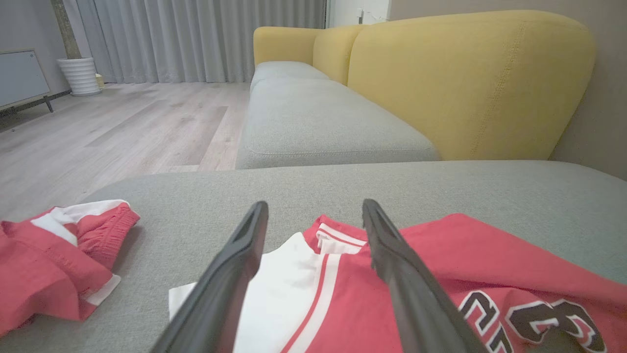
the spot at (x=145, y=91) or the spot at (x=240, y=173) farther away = spot at (x=145, y=91)
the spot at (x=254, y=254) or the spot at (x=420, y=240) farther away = spot at (x=420, y=240)
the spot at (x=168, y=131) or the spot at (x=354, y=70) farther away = spot at (x=168, y=131)
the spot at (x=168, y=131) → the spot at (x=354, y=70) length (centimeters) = 130
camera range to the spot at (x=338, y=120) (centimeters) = 71
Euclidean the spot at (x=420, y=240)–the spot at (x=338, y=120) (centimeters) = 56
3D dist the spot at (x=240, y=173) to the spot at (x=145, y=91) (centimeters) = 317
